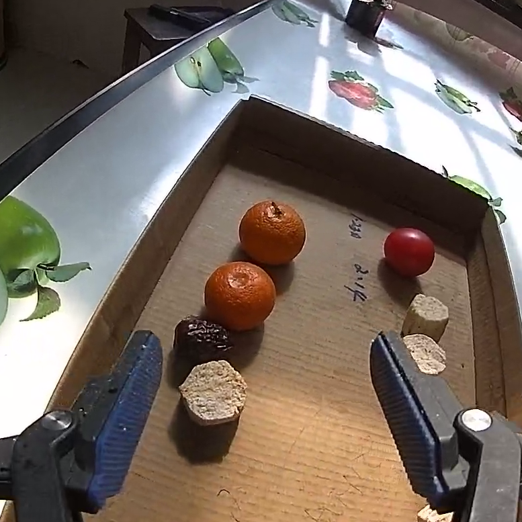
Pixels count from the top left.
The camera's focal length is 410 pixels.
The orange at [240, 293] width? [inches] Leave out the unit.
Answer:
1.3
